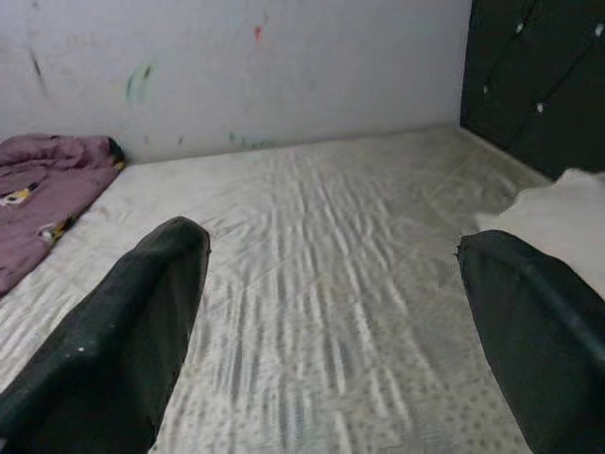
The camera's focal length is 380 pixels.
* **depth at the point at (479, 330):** 95 mm
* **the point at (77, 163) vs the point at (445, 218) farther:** The point at (77, 163)
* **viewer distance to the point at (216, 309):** 705 mm
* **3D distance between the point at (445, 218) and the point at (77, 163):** 1208 mm
